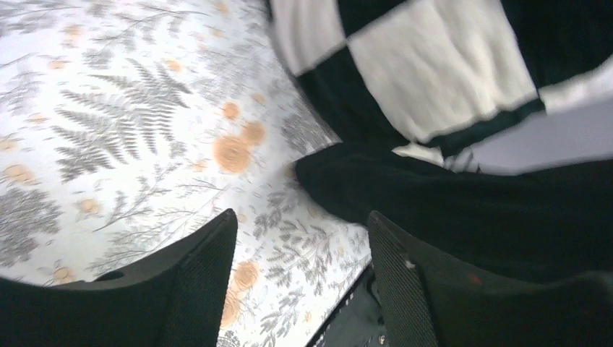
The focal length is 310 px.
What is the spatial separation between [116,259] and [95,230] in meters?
0.033

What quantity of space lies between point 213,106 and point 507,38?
31.9 centimetres

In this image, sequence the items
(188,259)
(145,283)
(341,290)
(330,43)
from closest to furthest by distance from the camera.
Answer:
(145,283) → (188,259) → (330,43) → (341,290)

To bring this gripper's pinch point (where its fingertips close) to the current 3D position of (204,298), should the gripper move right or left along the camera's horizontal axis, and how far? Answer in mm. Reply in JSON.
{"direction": "left", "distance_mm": 32}

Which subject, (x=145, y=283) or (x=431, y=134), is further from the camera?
(x=431, y=134)

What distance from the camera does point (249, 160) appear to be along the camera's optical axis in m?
0.384

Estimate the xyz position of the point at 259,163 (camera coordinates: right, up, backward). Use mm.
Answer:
(-60, 17, -390)

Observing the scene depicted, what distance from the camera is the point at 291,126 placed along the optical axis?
429 mm

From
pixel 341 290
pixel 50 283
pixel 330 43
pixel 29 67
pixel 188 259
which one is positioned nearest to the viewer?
pixel 188 259

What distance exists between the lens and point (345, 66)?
37.1 centimetres

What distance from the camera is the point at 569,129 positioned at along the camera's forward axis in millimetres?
537

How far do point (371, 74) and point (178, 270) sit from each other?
1.070 ft

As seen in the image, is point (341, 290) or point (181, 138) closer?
point (181, 138)

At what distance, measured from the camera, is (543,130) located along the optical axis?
562mm

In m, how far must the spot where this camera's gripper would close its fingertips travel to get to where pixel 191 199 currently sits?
0.224

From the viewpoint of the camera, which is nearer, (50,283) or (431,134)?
(50,283)

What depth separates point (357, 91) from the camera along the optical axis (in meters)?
0.378

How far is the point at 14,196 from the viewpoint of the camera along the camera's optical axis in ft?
0.849

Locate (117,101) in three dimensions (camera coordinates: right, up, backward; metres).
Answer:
(-0.196, 0.077, -0.317)

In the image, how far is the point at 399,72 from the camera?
340 mm

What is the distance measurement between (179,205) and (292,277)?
0.158 m

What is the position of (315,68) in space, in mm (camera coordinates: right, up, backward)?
(10, 143, -408)

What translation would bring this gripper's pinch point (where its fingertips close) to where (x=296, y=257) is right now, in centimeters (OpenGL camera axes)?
(-1.2, -8.2, -24.0)

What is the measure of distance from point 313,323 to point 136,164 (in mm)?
273

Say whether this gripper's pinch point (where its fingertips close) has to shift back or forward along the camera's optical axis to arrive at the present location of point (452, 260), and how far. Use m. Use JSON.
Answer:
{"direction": "back", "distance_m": 0.060}

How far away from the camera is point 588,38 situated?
0.279 metres

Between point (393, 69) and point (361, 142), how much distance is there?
11.5 centimetres
